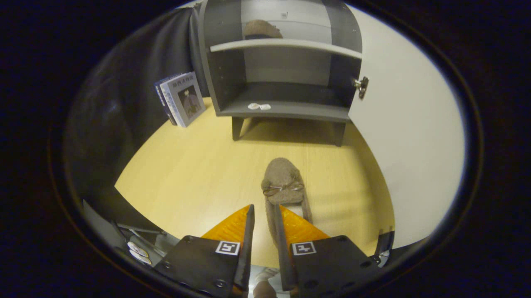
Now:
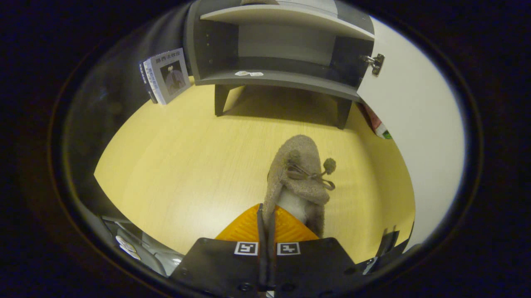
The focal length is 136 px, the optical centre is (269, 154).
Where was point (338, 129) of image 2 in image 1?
[336, 147]
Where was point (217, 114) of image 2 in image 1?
[234, 139]
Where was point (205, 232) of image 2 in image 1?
hidden
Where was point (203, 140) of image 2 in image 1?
[224, 160]
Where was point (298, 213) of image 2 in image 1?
[299, 213]
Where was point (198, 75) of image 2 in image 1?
[218, 107]
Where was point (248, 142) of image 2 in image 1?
[261, 162]
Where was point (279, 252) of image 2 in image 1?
on the gripper
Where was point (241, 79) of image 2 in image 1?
[253, 113]
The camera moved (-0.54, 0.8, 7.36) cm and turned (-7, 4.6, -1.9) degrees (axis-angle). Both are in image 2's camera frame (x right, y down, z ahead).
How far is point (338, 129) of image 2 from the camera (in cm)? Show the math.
Same point in image 1: (336, 147)
Lens distortion: too large to triangulate
Estimated depth ≈ 32.4 cm
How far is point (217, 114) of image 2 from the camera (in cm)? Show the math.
Same point in image 1: (234, 139)
Lens distortion: too large to triangulate
Estimated depth ≈ 31.2 cm
